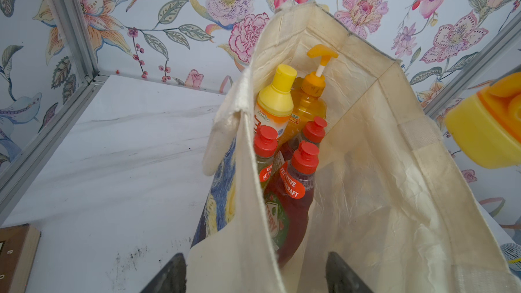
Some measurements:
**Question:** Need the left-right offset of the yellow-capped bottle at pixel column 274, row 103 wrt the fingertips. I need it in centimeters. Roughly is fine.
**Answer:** 2 cm to the right

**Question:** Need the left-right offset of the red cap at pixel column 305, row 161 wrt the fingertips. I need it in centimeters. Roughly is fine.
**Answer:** 5 cm to the right

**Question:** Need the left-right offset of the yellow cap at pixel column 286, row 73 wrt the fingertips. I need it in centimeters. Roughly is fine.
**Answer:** 4 cm to the right

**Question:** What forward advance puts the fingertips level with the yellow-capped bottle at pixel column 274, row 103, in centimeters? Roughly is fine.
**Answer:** approx. 20 cm

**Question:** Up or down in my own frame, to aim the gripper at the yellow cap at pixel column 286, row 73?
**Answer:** up

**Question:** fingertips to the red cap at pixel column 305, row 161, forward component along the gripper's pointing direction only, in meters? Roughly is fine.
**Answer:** approx. 0.12 m

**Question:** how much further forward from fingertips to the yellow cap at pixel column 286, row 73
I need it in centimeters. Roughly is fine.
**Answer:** approx. 20 cm

